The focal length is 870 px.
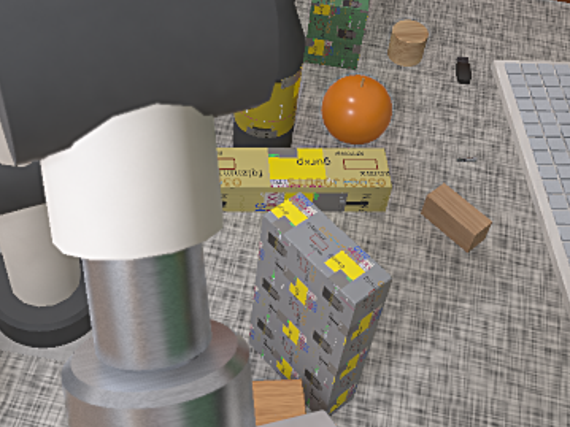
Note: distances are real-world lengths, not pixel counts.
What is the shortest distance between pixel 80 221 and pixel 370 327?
38.2 cm

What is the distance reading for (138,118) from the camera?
255 mm

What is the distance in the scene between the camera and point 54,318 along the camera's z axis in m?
0.696

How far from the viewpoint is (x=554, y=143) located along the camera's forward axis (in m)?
0.895

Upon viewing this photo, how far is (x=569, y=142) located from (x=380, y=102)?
0.208m

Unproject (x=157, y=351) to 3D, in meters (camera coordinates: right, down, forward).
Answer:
(-0.042, 0.045, 0.286)

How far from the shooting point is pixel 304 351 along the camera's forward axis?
660 millimetres

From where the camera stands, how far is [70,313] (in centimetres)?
70.0

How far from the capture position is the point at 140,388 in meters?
0.282

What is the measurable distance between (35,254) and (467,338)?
37.1cm

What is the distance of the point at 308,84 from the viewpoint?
942 millimetres

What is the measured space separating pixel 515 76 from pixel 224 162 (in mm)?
355

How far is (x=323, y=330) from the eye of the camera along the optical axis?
0.618 m

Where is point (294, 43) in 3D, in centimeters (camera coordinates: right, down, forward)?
(0.8, -14.8, 75.6)
